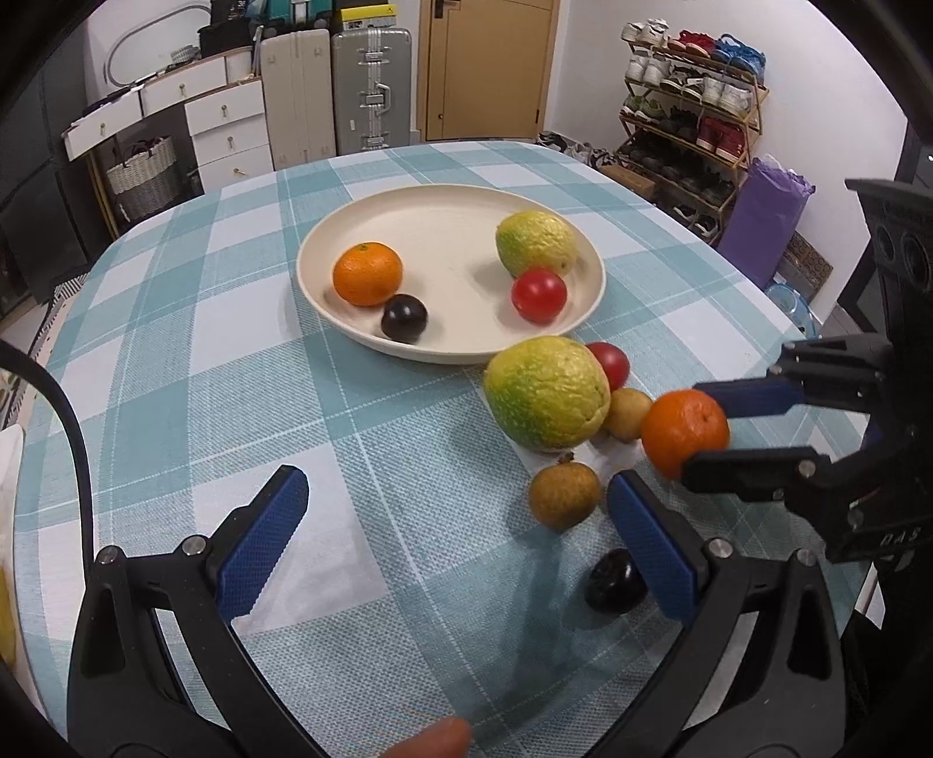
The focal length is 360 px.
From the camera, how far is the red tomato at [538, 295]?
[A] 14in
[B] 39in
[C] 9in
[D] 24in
C
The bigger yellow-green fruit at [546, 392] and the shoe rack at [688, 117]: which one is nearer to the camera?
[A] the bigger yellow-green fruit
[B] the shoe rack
A
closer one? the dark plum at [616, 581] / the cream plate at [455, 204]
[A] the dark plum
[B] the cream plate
A
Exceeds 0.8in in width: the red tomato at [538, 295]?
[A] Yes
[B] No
A
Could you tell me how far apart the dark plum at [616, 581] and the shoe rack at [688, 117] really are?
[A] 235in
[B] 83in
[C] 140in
B
